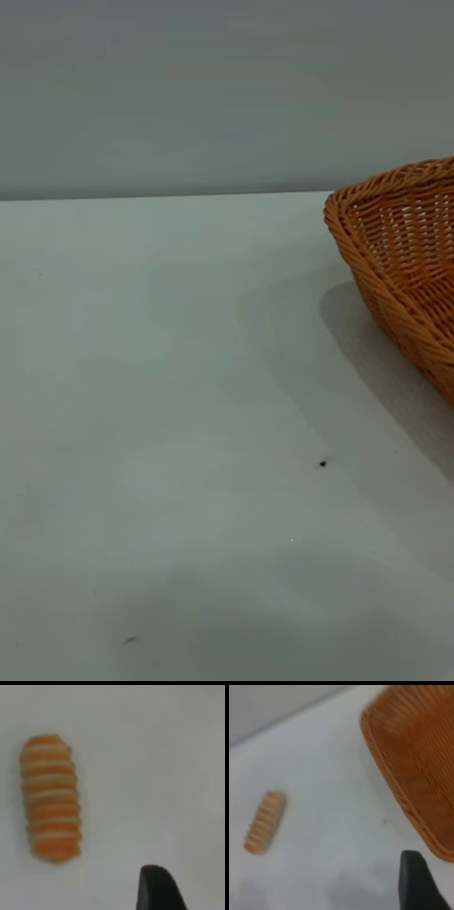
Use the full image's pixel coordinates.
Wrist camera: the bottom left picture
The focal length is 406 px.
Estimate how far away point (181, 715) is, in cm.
50.8
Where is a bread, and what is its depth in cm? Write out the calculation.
Position in the image: (50, 798)
Opposite edges: (42, 735), (60, 862)
Apparent size = √((60 - 42)² + (862 - 735)²) = 128 px
Real size ≈ 15.3 cm
Distance = focal length · real size / apparent size = 406 · 15.3 / 128 = 48.5 cm
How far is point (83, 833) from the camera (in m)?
0.475
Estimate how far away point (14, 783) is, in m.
0.507
